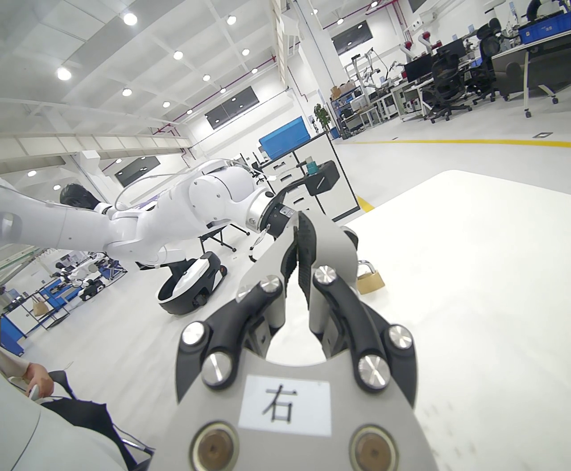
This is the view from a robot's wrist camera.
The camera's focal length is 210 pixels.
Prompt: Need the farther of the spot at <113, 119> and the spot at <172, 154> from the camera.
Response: spot at <172, 154>

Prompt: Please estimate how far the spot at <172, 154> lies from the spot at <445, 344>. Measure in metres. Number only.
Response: 7.58

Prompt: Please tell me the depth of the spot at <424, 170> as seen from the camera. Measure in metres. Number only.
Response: 2.34

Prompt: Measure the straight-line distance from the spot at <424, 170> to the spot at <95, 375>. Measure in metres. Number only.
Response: 4.19

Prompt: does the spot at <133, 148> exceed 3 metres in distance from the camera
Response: yes

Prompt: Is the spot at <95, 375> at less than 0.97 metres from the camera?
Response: no

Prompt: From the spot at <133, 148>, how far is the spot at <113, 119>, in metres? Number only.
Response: 1.02

